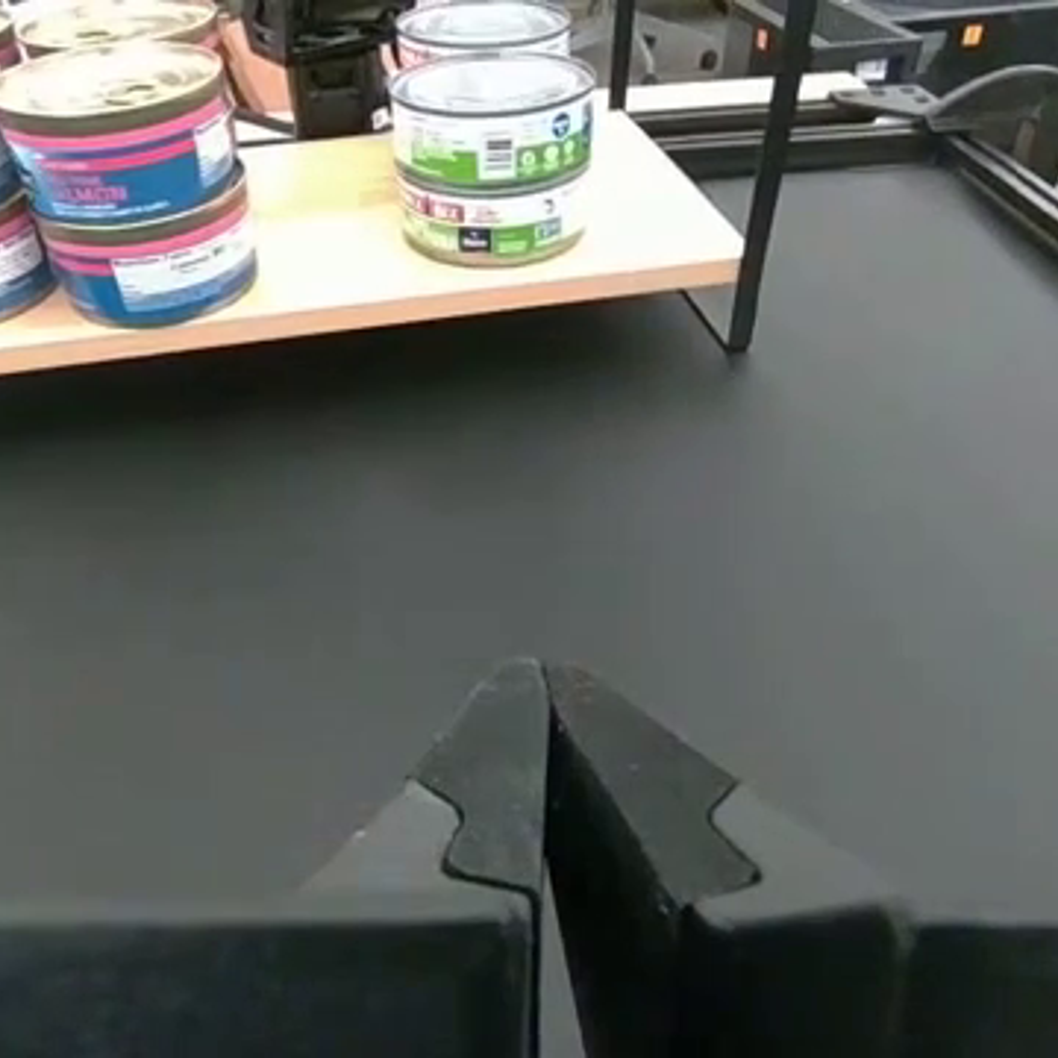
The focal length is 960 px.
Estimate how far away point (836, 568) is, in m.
0.330
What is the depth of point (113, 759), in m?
0.285
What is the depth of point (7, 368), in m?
0.380
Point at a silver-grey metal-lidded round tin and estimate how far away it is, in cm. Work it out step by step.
Pixel: (489, 107)
Opposite edges: (394, 127), (591, 116)
Size in the image = √((591 - 394)² + (127 - 116)²) = 197 px
Actual size ≈ 8.0 cm
Depth = focal length · actual size / size in the image = 960 · 8.0 / 197 = 39.0 cm
